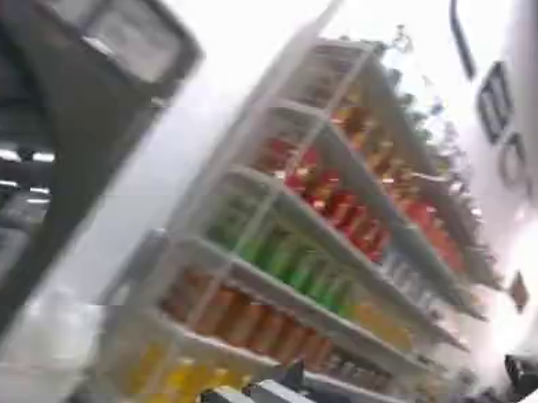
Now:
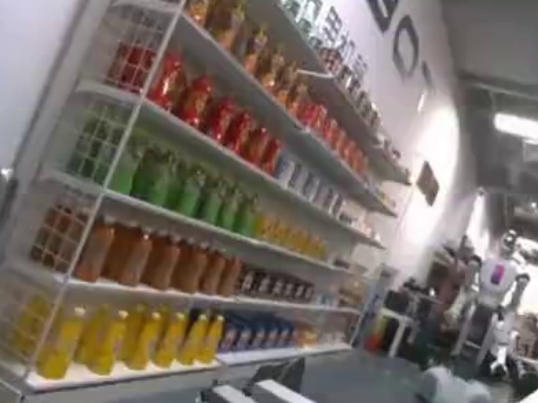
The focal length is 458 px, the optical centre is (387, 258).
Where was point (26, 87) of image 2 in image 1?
[194, 165]
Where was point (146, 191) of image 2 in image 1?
[265, 263]
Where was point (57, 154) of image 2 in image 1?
[202, 221]
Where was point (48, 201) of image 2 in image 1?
[187, 260]
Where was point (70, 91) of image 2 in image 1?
[224, 171]
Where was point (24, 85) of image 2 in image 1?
[192, 164]
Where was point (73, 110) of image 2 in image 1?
[223, 187]
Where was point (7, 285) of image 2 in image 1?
[137, 327]
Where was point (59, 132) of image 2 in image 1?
[208, 204]
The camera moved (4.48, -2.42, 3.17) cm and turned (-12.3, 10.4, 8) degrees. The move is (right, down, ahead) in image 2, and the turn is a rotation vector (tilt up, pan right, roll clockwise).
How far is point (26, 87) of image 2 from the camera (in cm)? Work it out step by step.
In image 1: (194, 165)
Lens distortion: too large to triangulate
Estimated depth ~ 130.4 cm
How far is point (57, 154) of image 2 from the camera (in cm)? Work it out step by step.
In image 1: (202, 221)
Lens distortion: too large to triangulate
Estimated depth ~ 138.9 cm
